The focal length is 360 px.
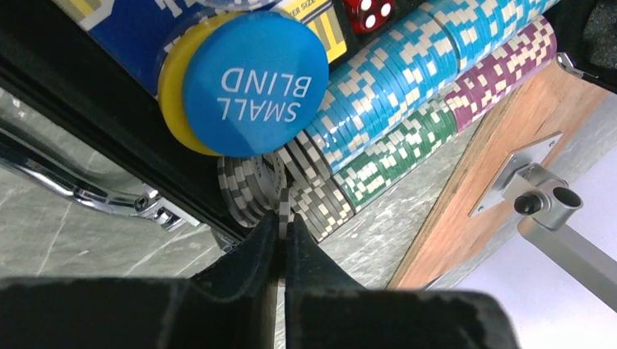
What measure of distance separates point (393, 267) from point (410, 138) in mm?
310

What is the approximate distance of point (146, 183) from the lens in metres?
0.117

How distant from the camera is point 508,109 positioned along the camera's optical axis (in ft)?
0.951

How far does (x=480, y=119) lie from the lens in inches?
12.03

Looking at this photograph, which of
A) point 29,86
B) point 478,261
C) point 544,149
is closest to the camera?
point 29,86

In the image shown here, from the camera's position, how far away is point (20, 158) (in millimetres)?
116

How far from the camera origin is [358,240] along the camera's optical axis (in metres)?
0.334

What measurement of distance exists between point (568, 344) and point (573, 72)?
0.726 meters

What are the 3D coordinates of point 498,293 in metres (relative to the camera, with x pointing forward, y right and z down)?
(0.797, 0.424, 0.266)

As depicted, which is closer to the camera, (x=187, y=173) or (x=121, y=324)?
(x=121, y=324)

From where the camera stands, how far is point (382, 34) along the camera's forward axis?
144 mm

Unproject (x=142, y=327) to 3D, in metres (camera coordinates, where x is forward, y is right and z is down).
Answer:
(0.031, -0.015, 0.014)

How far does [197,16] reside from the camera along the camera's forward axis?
9.8 centimetres

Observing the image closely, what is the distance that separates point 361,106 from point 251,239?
2.65 inches

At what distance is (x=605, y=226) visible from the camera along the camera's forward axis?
28.68 inches

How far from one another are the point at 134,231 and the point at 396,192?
0.695 feet

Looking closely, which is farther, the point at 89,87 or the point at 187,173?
the point at 187,173
